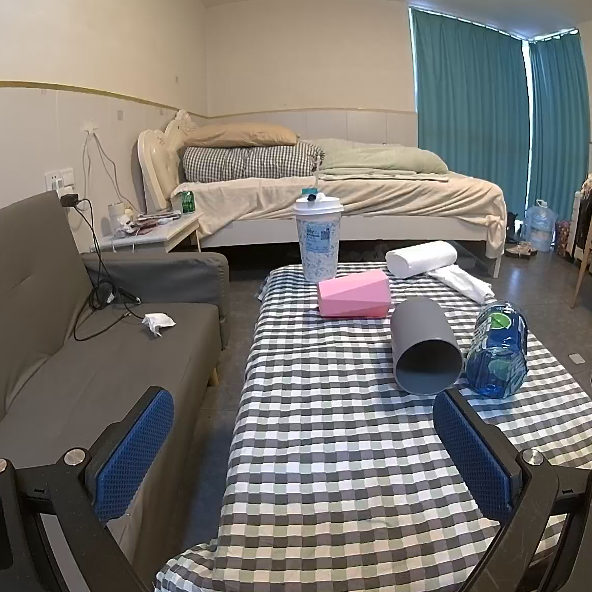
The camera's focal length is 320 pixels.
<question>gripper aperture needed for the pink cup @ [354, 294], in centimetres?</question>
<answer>6.2 centimetres wide.</answer>
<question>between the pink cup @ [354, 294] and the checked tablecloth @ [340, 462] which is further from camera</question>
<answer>My answer is the pink cup.</answer>
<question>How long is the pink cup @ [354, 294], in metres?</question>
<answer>It comes to about 0.100 metres.</answer>
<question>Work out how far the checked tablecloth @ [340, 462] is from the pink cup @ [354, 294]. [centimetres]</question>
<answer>Somewhere around 23.8 centimetres.</answer>
